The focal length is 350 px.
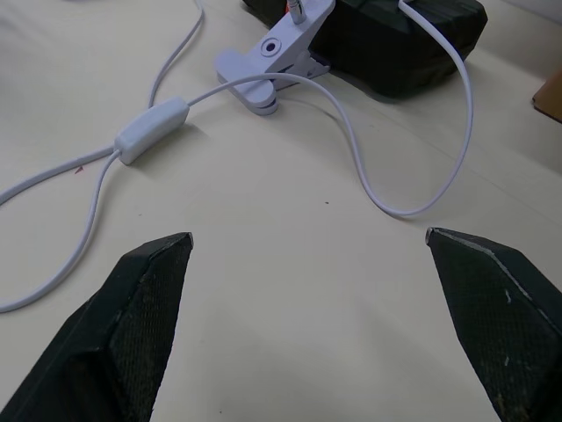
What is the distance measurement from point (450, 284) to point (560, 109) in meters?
0.384

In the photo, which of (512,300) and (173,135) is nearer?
(512,300)

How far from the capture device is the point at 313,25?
0.282 meters

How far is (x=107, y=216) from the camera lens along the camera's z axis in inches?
8.26

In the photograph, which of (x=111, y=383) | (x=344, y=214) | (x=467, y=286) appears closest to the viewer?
(x=111, y=383)

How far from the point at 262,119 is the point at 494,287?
0.237 meters

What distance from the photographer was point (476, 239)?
84mm

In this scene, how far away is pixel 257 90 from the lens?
0.918 feet

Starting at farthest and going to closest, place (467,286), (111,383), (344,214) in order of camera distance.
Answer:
(344,214), (467,286), (111,383)

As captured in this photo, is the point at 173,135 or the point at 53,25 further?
the point at 53,25

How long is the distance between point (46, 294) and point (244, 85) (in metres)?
0.202

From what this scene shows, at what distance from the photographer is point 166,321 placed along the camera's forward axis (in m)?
0.082

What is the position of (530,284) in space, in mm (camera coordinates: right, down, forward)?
(49, 14, 65)

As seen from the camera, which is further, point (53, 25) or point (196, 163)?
point (53, 25)

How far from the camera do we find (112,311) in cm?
6.2

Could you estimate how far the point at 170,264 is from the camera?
86mm

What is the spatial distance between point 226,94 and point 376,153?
134 mm

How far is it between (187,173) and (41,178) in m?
0.091

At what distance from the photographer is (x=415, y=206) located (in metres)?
0.250

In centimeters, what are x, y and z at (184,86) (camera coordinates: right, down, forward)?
(-7.8, -10.6, 29.4)

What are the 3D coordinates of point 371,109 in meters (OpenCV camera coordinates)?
(0.085, -0.091, 0.309)

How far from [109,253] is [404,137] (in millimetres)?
242

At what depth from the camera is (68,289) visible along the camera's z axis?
181mm
